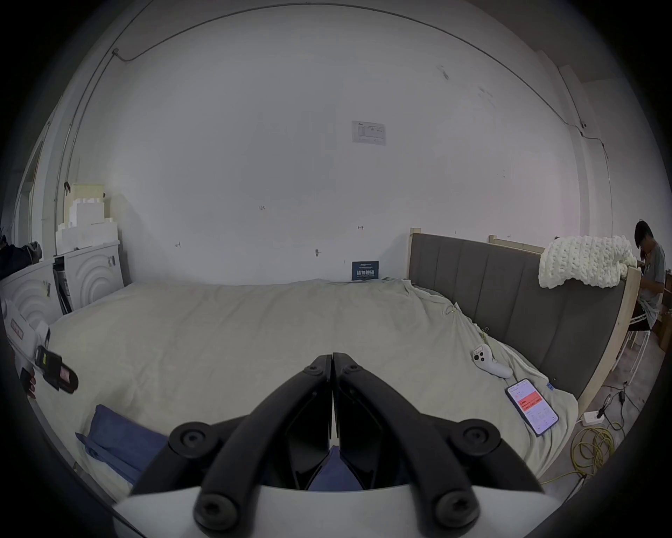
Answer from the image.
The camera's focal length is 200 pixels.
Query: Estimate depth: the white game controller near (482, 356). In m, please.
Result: About 0.398 metres.
